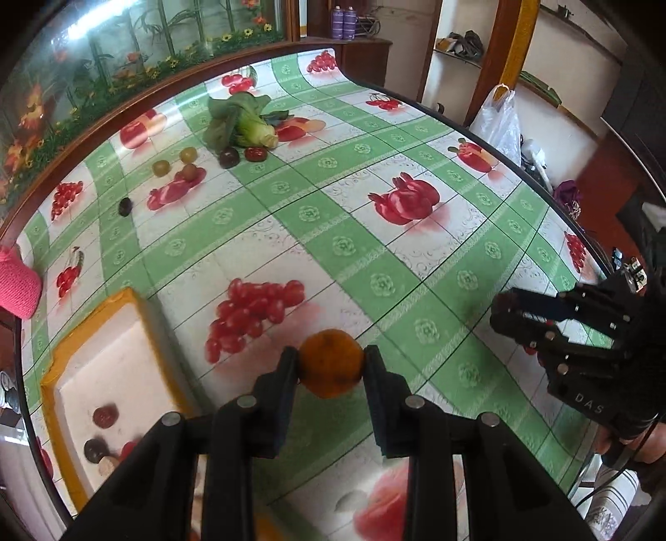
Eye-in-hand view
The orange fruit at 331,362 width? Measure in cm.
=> 2.7
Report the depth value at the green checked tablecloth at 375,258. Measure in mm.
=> 219
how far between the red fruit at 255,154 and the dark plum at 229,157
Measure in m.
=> 0.032
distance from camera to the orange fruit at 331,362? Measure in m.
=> 0.103
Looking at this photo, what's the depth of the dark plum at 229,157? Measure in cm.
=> 26.5
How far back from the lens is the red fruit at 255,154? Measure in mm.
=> 270
